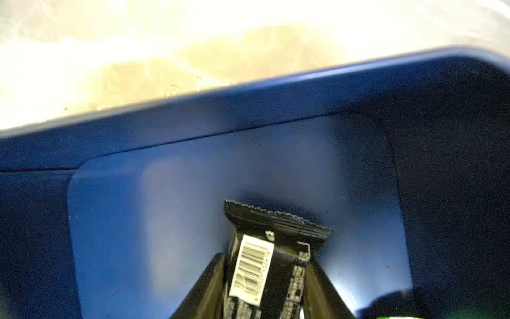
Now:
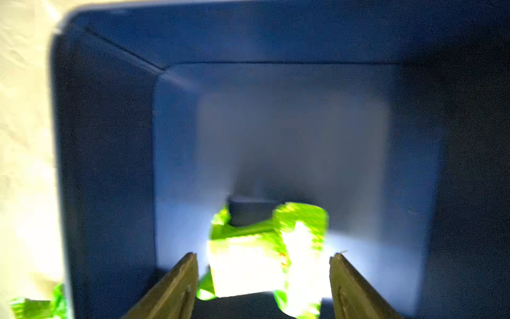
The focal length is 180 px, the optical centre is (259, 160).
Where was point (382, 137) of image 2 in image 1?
[343, 187]
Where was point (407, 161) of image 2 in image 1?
[376, 206]
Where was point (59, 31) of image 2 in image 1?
out of view
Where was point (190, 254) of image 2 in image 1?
moved
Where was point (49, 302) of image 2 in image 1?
out of view
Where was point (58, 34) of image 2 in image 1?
out of view
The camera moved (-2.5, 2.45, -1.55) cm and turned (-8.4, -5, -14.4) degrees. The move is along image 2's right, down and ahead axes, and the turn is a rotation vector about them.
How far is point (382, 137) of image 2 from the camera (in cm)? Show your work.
Match in image 1: (343, 187)
Lens distortion: small
With the camera's turn undone = (343, 187) rotated by (8.4, 5, 14.4) degrees = (354, 184)
Disparity in y = 184 - 137 = 47 px
Pixels from centre = 184 - 160 = 24 px
Depth = (focal length * move down - pixels from centre * move ahead) / disparity = (180 * 2.45 - 24 * (-1.55)) / 47 = (441 - (-37.2)) / 47 = 478.2 / 47 = 10.2 cm
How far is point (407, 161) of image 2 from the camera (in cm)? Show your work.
Match in image 1: (376, 206)
Lens distortion: small
With the camera's turn undone = (376, 206) rotated by (8.4, 5, 14.4) degrees = (382, 211)
Disparity in y = 211 - 161 = 50 px
Pixels from centre = 211 - 160 = 51 px
Depth = (focal length * move down - pixels from centre * move ahead) / disparity = (180 * 2.45 - 51 * (-1.55)) / 50 = (441 - (-79.05)) / 50 = 520.05 / 50 = 10.4 cm
